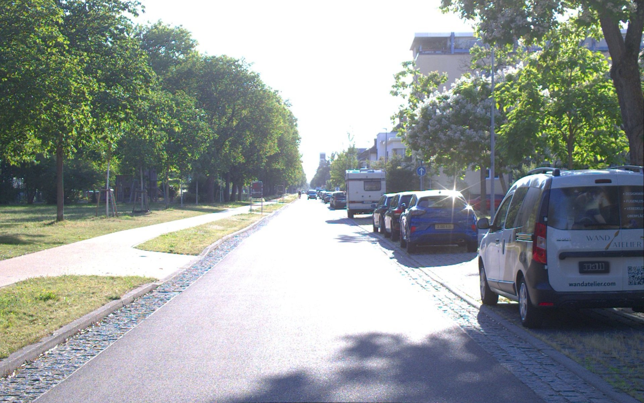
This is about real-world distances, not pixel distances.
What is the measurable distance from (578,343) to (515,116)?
35106 mm

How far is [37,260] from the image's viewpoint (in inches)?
922

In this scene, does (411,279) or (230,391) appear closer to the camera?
(230,391)

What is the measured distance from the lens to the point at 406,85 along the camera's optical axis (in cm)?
5921

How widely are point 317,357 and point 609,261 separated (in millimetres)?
3706

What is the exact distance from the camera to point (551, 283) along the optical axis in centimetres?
1247

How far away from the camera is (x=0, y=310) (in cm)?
1385

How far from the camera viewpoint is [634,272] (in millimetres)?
12409

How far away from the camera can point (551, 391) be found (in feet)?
29.8

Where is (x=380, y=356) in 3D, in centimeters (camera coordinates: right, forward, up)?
(57, 1078, -148)

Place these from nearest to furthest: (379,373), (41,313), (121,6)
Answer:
(379,373)
(41,313)
(121,6)

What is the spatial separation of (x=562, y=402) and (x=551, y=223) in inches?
161

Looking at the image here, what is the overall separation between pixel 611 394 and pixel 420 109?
135 feet

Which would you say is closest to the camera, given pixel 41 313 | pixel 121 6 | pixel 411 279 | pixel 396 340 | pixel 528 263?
pixel 396 340

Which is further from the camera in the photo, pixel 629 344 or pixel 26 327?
pixel 26 327

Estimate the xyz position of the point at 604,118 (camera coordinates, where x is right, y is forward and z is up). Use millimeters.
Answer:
(9593, 38654, 2644)

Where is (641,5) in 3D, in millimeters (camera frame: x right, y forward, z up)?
(8989, 32139, 5317)

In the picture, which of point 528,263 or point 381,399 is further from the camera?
point 528,263

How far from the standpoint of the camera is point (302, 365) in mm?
10058

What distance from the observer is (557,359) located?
10.9 m

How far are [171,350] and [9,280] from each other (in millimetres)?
7782

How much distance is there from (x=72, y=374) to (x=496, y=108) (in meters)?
38.1

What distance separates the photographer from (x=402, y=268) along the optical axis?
23.4 metres
